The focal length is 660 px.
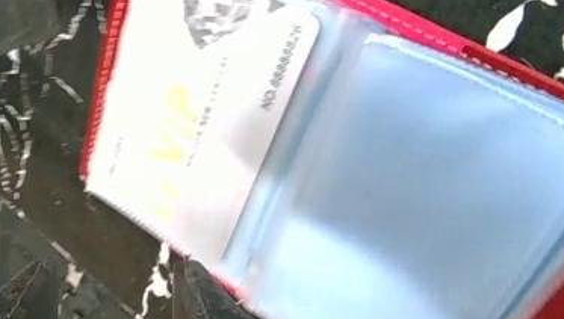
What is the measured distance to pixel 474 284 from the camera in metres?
0.164

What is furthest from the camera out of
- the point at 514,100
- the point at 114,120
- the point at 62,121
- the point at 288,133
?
the point at 62,121

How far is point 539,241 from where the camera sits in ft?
0.506

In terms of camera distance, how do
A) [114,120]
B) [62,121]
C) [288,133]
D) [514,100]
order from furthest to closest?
1. [62,121]
2. [114,120]
3. [288,133]
4. [514,100]

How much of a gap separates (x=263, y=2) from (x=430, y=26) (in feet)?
0.134

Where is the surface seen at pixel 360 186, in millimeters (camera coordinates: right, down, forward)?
(19, 7, 174)

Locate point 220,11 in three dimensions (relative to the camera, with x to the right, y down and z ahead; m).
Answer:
(-0.017, -0.040, 0.180)

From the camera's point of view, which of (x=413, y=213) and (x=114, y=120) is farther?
(x=114, y=120)

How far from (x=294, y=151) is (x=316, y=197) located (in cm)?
1.4

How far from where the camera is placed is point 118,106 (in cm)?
20.8

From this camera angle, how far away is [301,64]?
0.173 m

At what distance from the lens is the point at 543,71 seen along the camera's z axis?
6.10 inches

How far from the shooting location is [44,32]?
0.620 feet

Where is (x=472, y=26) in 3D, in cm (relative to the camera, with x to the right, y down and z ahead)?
(4.1, -2.9, 15.9)

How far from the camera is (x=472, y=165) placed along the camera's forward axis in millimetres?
158

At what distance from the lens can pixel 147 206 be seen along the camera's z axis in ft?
0.701

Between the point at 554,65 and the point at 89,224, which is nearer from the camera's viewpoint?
the point at 554,65

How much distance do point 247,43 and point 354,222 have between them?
0.055m

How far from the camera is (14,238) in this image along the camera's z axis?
11.33 inches

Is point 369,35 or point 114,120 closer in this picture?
point 369,35

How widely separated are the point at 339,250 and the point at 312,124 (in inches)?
1.37

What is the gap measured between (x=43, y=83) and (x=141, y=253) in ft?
0.246

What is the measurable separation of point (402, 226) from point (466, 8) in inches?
2.07
